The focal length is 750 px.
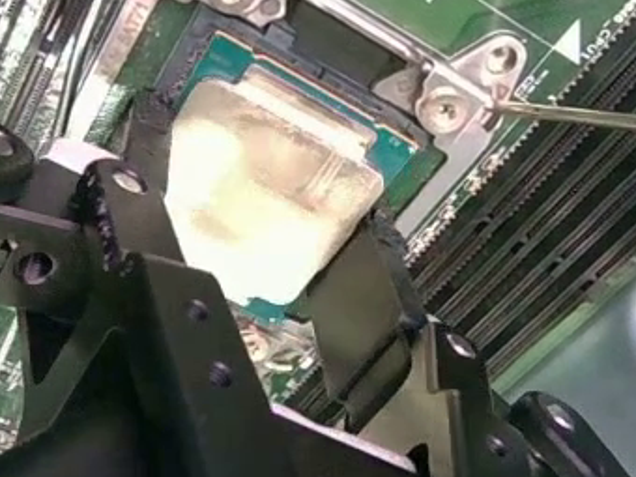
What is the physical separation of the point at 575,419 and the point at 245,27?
0.085 metres

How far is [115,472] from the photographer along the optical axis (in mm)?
68

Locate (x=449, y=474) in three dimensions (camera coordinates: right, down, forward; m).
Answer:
(0.015, 0.028, 0.090)

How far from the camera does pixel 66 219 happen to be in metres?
0.103

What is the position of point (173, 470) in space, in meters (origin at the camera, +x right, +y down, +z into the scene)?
(-0.013, 0.021, 0.067)

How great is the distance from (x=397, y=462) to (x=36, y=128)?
0.309 feet

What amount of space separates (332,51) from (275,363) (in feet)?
0.255

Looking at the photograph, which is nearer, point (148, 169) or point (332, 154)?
point (148, 169)

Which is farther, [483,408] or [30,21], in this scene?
[30,21]

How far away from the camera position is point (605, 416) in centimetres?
17.3

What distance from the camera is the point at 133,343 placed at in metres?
0.082

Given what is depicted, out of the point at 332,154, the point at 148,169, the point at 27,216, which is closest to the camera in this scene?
the point at 27,216

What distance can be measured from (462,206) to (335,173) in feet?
0.113

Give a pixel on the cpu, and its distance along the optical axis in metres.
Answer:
(275, 174), 0.142 metres

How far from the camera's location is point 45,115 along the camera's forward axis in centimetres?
14.0

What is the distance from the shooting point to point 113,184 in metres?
0.107

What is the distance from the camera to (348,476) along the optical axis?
3.42 inches

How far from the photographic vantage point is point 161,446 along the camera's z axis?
7.0cm
